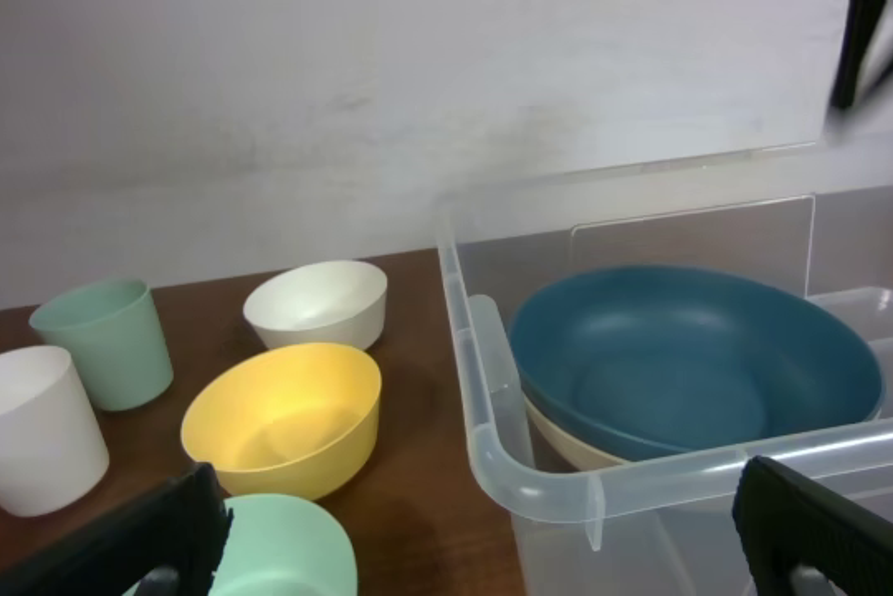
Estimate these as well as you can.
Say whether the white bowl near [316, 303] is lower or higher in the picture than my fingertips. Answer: higher
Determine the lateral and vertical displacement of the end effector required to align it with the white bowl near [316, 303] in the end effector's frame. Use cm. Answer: 15.8 cm left; 15.1 cm down
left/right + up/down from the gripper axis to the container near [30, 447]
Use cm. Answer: 26.1 cm left; 13.8 cm down
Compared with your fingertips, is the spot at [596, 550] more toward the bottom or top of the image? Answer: bottom
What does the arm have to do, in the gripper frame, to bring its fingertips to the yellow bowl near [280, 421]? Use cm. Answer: 14.4 cm left; 16.8 cm down; 22.7 cm forward
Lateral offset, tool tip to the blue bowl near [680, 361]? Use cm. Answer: 13.1 cm right
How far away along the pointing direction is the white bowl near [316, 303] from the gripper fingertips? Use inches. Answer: 14.8 in
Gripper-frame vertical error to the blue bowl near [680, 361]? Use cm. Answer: 12.5 cm down
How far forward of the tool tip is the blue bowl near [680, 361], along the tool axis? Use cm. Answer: 23.6 cm
